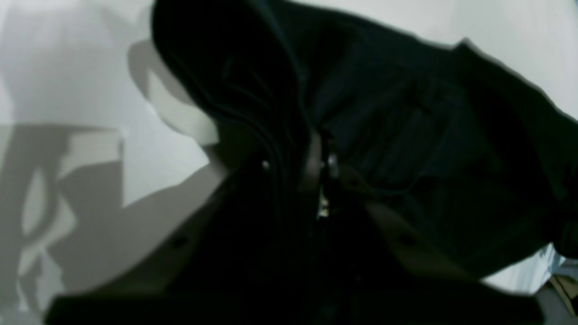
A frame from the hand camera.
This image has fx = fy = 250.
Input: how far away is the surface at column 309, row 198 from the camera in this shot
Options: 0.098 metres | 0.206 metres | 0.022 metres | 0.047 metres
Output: 0.098 metres
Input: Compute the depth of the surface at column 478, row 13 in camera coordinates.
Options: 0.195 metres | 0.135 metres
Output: 0.195 metres
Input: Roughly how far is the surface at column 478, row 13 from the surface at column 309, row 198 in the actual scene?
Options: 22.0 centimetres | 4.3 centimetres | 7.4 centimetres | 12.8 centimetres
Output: 22.0 centimetres
